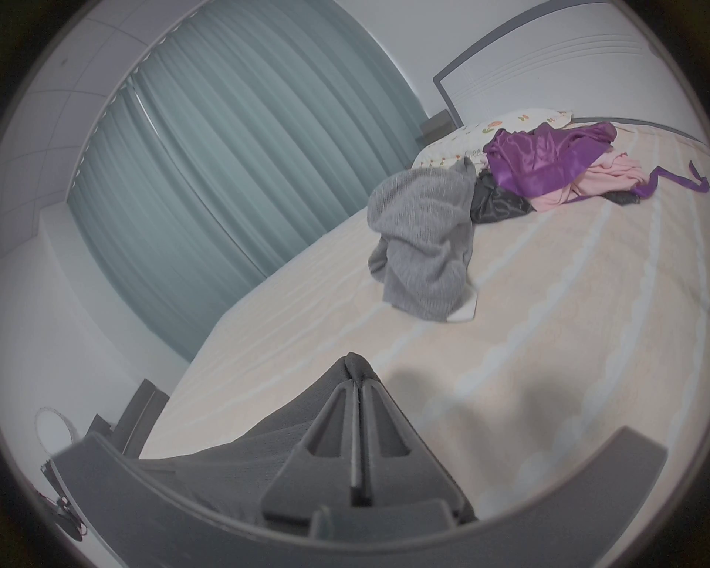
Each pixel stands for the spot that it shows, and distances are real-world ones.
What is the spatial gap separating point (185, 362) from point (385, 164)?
115.10 inches

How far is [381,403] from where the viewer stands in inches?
2.78

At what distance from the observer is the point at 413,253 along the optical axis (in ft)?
0.601

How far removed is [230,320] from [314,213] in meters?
0.875

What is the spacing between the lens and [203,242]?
1239 millimetres

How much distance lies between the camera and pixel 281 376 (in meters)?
0.262

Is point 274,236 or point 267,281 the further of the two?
point 274,236

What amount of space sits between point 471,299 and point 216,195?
159.0cm

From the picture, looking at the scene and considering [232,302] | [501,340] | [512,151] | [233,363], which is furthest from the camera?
[232,302]

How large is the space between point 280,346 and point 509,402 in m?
0.343

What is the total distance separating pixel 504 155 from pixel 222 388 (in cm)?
68.5

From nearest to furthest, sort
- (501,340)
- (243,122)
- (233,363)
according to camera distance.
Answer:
1. (501,340)
2. (233,363)
3. (243,122)

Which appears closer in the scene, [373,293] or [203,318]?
[373,293]

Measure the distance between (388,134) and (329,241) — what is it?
1012mm

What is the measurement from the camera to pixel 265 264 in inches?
54.68

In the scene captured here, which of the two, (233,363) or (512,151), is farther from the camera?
(233,363)

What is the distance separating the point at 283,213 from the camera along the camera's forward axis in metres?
1.255

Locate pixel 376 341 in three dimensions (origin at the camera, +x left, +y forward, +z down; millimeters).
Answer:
(-25, 213, 65)

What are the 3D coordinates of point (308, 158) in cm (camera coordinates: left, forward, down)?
(30.7, 112.2, -84.1)

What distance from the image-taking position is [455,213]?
0.217 metres

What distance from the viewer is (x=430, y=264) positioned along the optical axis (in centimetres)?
16.3

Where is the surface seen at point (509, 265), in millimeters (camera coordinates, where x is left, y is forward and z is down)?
(-169, 175, -20)

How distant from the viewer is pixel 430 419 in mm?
117
